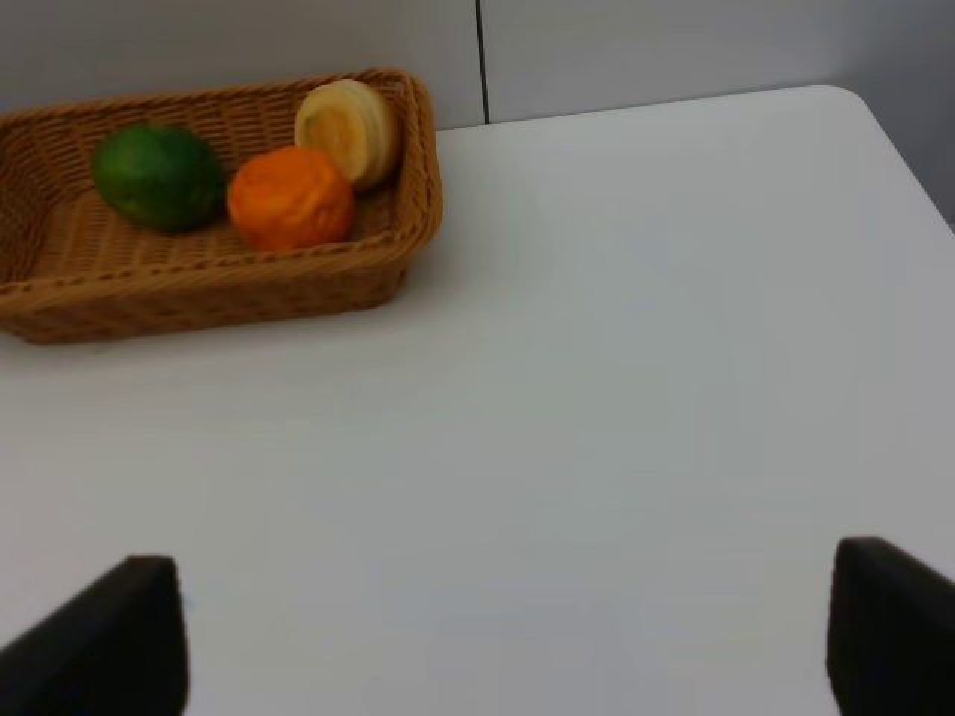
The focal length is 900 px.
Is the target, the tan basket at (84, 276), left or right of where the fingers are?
Hmm, left.
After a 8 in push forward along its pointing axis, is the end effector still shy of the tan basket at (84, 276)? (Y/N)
Y
